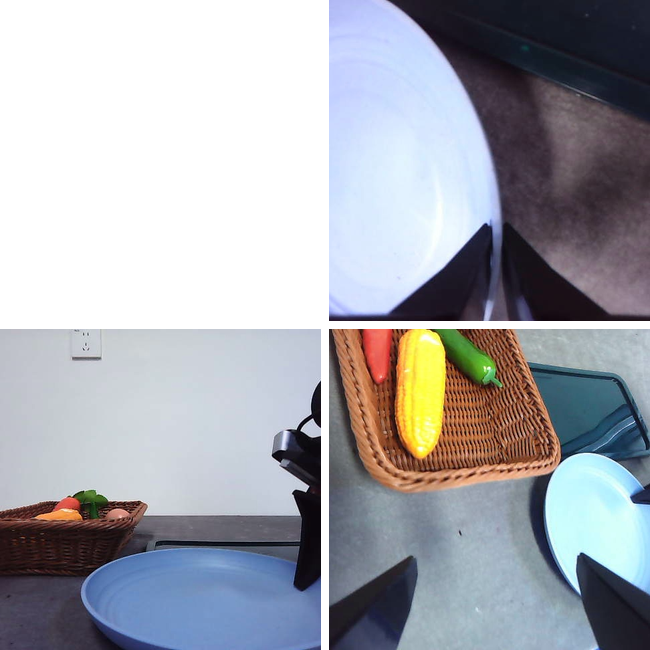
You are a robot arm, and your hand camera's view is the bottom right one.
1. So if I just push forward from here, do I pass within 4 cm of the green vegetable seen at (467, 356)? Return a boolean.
False
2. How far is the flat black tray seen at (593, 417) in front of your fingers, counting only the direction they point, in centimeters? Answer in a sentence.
Along the gripper's pointing direction, the flat black tray seen at (593, 417) lies ahead of the fingertips by 38.6 cm.
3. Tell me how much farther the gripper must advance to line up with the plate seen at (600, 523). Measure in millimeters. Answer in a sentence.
Counting only the direction the gripper points, the plate seen at (600, 523) is ahead of the jaw tips by 255 mm.
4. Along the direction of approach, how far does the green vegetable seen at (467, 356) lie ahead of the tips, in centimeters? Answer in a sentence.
The approach depth from the fingertips to the green vegetable seen at (467, 356) is about 26.9 cm.
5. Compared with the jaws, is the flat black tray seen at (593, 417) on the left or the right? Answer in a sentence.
The flat black tray seen at (593, 417) lies to the gripper's right.
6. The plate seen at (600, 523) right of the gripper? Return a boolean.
True
